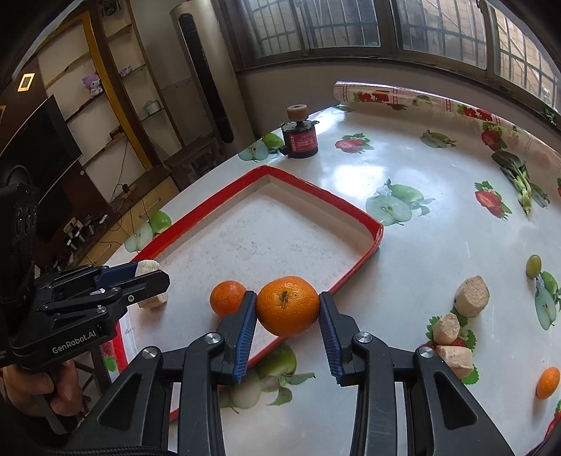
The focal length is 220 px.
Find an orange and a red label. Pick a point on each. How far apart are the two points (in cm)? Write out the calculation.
Orange: pixel (287, 303), depth ≈ 10.5 cm
Red label: pixel (301, 141), depth ≈ 33.5 cm
Gap in the image plane ≈ 20.0 cm
Depth gap = 33.5 - 10.5 = 23.0 cm
Total distance = sqrt(gap in the image plane^2 + depth gap^2) = sqrt(20.0^2 + 23.0^2) = 30.5 cm
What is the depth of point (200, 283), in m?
0.228
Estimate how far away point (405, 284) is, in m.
0.181
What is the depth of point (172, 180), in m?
1.544
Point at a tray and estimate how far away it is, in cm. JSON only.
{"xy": [314, 236], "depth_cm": 23.8}
